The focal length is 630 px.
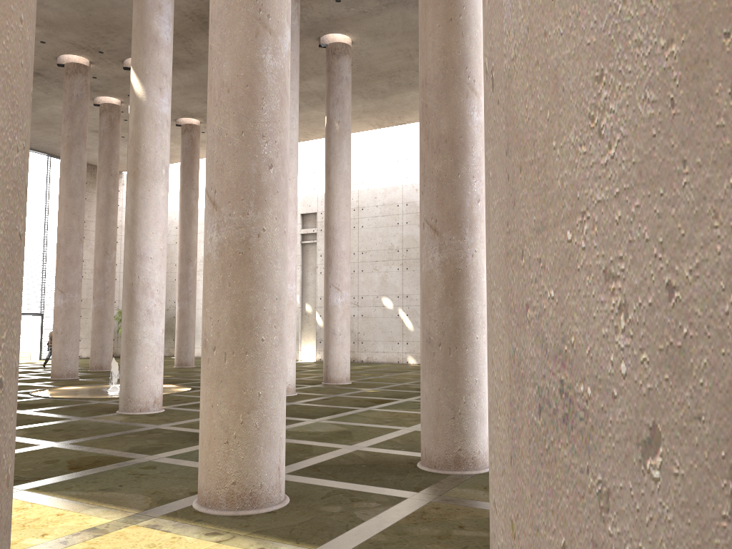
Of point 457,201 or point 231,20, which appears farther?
point 457,201

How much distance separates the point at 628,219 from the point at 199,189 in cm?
3601

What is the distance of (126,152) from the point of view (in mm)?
32247

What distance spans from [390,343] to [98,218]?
13.4m

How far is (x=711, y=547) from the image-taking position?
3.25 feet

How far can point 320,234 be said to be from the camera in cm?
3126

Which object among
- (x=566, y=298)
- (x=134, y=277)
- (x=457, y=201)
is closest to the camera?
(x=566, y=298)

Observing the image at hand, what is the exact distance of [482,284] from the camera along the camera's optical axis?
7422mm

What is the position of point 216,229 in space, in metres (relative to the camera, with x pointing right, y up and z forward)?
(-1.37, 0.42, 5.81)

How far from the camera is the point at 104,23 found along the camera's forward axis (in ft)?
61.0

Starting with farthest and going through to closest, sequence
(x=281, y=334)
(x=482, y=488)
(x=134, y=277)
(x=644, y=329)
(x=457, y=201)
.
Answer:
(x=134, y=277) → (x=457, y=201) → (x=482, y=488) → (x=281, y=334) → (x=644, y=329)

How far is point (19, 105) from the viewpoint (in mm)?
1650

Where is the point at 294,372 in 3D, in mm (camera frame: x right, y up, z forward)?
(-1739, -2403, 15500)

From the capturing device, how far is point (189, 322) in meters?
26.4

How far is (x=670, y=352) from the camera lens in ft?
3.39

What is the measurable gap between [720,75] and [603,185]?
248 millimetres

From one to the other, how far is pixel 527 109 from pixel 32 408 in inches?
543

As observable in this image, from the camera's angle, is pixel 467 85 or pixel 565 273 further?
pixel 467 85

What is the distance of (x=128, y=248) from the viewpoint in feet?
40.3

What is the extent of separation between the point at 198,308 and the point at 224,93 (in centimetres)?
3016

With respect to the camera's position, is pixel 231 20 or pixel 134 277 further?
pixel 134 277

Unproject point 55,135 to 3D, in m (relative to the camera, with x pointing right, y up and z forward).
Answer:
(-14.39, 6.44, 29.38)

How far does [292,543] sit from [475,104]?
525 cm
